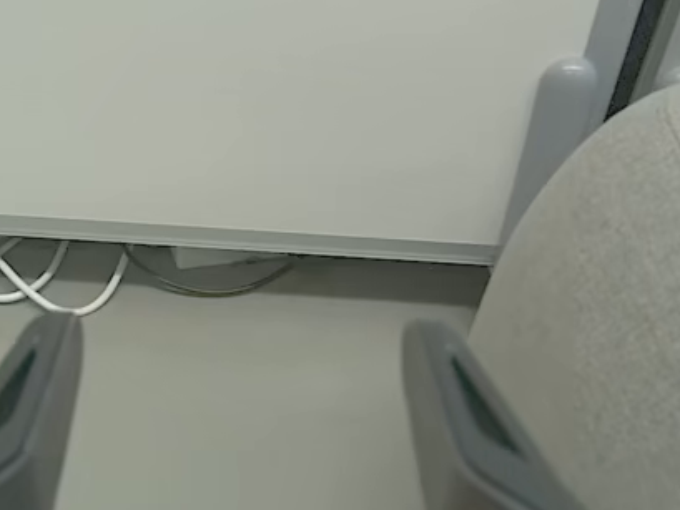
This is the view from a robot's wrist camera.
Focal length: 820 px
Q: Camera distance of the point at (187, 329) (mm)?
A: 694
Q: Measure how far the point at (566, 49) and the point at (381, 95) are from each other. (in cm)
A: 13.3
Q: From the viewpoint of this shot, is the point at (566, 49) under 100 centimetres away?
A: Yes.
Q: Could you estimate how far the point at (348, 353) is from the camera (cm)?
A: 69.2
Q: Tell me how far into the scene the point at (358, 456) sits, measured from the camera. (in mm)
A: 600
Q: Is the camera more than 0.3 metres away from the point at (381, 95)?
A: Yes.
